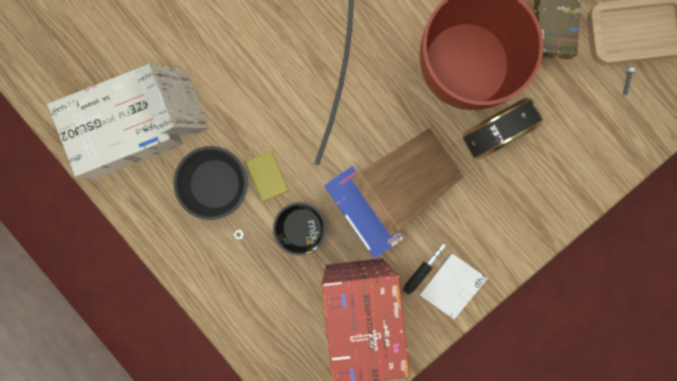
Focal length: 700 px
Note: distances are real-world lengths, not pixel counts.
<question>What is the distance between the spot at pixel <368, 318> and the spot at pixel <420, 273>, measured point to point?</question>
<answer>223mm</answer>
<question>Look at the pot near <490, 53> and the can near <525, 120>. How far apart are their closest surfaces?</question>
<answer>6mm</answer>
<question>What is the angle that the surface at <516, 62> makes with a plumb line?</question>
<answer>11°</answer>
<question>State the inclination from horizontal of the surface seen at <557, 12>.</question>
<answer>0°</answer>
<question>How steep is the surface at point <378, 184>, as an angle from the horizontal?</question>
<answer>49°</answer>
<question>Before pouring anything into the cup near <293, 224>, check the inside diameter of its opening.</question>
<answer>53mm</answer>
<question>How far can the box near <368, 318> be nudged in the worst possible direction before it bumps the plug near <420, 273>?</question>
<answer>19mm</answer>
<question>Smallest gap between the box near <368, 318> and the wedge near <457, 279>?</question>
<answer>38mm</answer>
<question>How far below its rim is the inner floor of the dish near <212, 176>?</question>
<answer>28mm</answer>
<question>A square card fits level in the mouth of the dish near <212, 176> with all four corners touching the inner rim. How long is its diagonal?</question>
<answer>76mm</answer>
